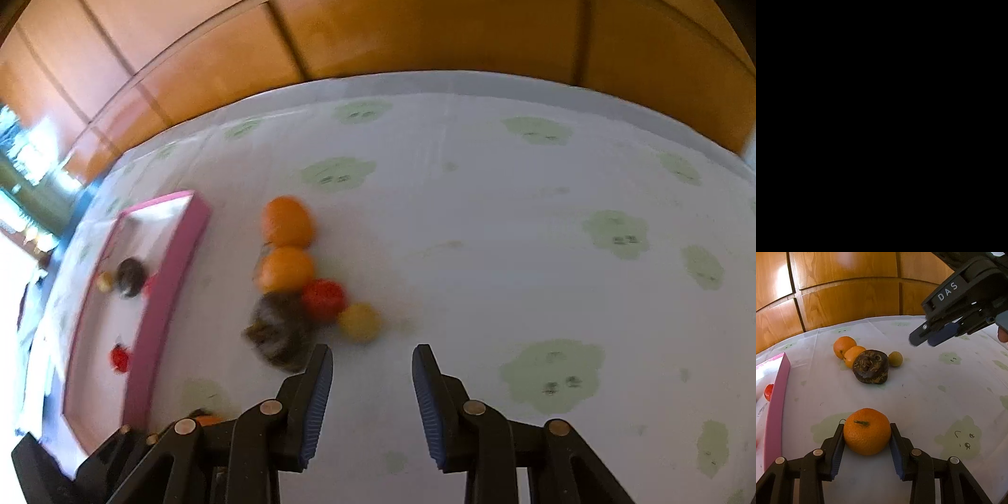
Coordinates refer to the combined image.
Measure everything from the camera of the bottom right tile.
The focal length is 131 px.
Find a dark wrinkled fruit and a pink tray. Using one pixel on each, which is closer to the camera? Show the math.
Dark wrinkled fruit: pixel (870, 367), depth ≈ 16.3 cm
Pink tray: pixel (775, 415), depth ≈ 12.2 cm
Comparison: 12.2 < 16.3
Closer to the camera: pink tray
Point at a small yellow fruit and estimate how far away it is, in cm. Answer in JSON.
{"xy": [895, 359], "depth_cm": 19.2}
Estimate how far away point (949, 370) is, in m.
0.189
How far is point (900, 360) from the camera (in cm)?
19.4
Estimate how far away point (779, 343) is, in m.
0.363
